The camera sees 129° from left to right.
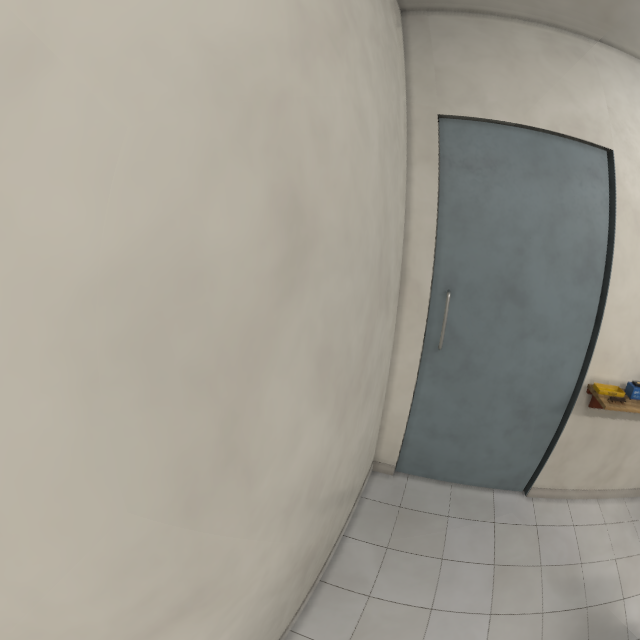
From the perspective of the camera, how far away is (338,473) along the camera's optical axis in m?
0.80

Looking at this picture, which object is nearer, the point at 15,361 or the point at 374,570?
the point at 15,361

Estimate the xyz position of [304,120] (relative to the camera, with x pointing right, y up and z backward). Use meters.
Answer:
(-0.020, 0.261, -0.309)

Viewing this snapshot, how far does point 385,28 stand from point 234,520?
1.38 m

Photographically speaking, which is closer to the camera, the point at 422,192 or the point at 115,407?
the point at 115,407

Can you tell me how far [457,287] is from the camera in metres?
1.23

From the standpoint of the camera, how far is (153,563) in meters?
0.17

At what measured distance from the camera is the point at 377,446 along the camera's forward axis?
63.22 inches

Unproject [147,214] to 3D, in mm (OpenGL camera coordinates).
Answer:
(-115, 70, -156)

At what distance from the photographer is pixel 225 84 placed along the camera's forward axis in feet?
0.59

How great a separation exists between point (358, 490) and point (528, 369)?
109.7 centimetres

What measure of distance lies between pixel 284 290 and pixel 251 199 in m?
0.12

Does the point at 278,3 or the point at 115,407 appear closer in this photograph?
the point at 115,407

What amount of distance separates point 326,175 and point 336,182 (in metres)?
0.04

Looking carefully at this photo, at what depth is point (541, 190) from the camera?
936 millimetres

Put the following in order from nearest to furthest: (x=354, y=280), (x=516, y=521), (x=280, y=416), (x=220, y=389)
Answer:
1. (x=220, y=389)
2. (x=280, y=416)
3. (x=354, y=280)
4. (x=516, y=521)

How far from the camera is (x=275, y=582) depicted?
1.504ft

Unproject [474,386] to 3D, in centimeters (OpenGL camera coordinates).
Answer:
(80.5, -34.6, -130.7)

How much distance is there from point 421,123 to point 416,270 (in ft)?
2.37

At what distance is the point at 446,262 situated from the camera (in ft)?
4.03

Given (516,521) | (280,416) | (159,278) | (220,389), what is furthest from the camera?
(516,521)

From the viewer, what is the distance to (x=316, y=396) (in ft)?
1.65

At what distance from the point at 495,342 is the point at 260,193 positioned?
1.34 metres
